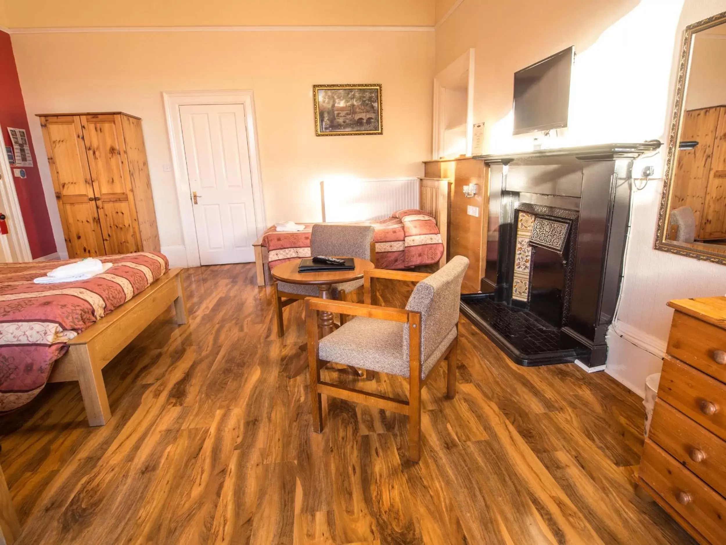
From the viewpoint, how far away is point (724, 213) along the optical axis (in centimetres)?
166

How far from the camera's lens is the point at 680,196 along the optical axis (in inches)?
74.5

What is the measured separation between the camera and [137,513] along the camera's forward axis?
1.52 metres

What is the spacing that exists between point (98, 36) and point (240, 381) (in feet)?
16.2

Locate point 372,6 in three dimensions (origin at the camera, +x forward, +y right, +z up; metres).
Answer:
(5.21, 0.13, 3.43)

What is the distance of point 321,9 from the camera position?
5.14m

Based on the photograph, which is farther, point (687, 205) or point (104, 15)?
point (104, 15)

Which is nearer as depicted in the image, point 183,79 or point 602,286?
point 602,286

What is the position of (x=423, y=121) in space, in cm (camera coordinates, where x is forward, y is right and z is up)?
(568, 85, 212)

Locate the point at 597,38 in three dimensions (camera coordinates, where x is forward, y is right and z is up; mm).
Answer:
(2359, 1370, 1366)

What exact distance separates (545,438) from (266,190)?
15.5 ft

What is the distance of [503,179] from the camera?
335 centimetres

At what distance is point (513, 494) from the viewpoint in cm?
155

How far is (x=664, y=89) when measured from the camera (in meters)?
1.95

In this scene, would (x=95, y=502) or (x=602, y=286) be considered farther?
(x=602, y=286)

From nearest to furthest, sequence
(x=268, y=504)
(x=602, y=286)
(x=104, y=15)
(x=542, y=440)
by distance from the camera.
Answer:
(x=268, y=504) → (x=542, y=440) → (x=602, y=286) → (x=104, y=15)

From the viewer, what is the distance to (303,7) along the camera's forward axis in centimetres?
510

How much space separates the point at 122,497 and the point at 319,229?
81.5 inches

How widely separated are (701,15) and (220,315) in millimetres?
3581

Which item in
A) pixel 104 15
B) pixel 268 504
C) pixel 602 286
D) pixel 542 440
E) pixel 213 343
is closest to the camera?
pixel 268 504

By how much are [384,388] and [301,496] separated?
84 cm

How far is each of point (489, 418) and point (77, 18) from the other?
20.3 ft

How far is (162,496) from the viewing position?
159 centimetres
